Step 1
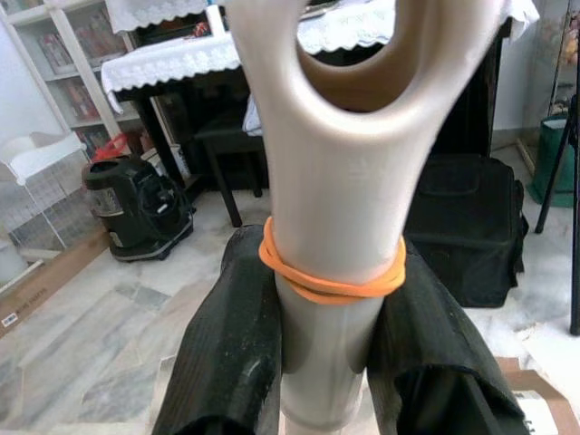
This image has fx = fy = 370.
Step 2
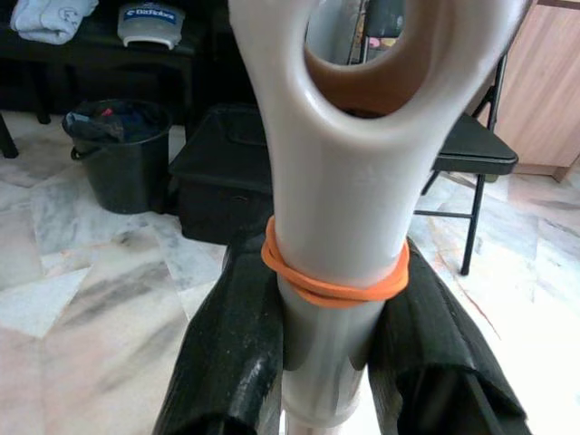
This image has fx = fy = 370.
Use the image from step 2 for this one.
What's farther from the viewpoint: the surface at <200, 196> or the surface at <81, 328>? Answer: the surface at <200, 196>
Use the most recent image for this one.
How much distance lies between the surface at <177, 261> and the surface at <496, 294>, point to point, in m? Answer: 0.956 metres
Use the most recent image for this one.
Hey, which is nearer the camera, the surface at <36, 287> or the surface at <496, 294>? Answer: the surface at <36, 287>
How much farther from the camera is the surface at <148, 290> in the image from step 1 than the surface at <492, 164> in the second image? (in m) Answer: 0.477 metres
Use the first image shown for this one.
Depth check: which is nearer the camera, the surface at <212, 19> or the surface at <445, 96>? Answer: the surface at <445, 96>
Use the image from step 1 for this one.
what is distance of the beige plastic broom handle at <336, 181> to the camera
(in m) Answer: 0.062 metres
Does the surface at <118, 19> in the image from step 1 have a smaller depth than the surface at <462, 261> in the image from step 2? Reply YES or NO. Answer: NO
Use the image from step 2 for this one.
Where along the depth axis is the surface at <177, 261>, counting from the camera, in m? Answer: 1.054 metres
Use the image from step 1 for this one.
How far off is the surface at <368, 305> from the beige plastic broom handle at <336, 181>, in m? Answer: 0.022 metres
